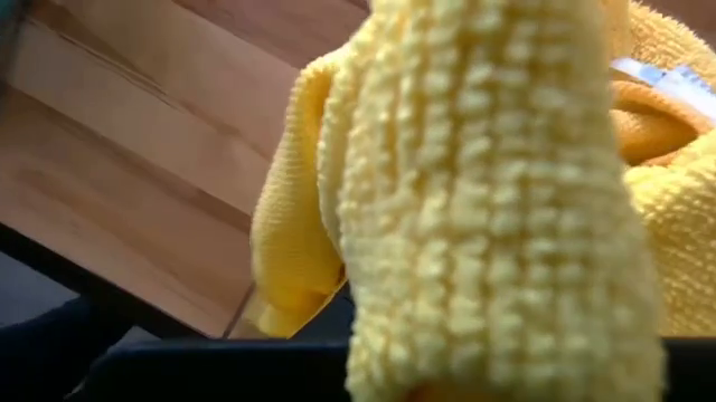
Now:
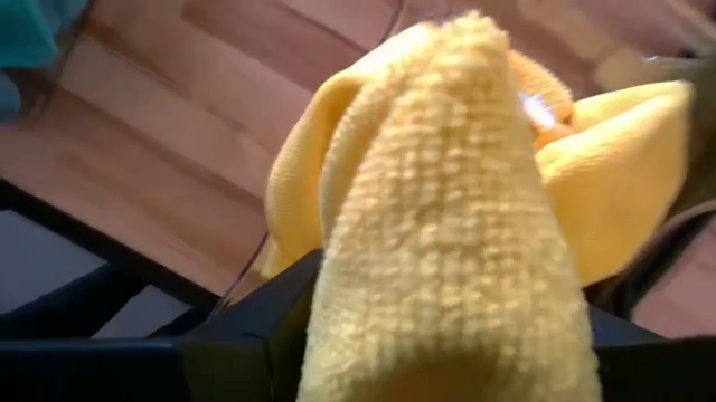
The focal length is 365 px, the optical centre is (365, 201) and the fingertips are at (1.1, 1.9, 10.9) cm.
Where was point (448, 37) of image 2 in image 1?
out of view
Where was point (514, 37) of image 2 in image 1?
out of view
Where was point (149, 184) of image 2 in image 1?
[125, 205]
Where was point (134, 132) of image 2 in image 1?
[103, 140]
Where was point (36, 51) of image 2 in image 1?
out of view
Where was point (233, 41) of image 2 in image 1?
[215, 17]
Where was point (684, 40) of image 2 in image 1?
out of view
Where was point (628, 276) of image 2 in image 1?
out of view
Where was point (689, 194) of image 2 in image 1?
out of view
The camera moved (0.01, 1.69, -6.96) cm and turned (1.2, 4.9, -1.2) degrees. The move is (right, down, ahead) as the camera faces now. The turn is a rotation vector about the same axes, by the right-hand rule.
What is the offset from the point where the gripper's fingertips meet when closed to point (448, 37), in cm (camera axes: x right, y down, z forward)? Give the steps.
In image 1: out of view, so can't triangulate
Depth by eye ~ 6.7 cm
Right of the camera = (x - centre x) * depth / focal length = (448 - 365) * 6.7 / 365 = 1.5 cm
Down from the camera = (y - centre y) * depth / focal length = (37 - 201) * 6.7 / 365 = -3.0 cm
Offset = (right, down, depth) - fingertips = (1.5, -3.0, 6.7) - (1.1, 1.9, 10.9) = (0.4, -4.9, -4.2) cm
Would the fingertips close on that exact spot? no
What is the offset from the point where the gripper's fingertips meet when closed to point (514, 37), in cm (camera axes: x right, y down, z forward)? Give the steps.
In image 1: out of view, so can't triangulate
Depth by eye ~ 23.7 cm
Right of the camera ~ 9.7 cm
Down from the camera ~ -10.8 cm
Offset = (right, down, depth) - fingertips = (9.7, -10.8, 23.7) - (1.1, 1.9, 10.9) = (8.6, -12.7, 12.8) cm
Would the fingertips close on that exact spot? no
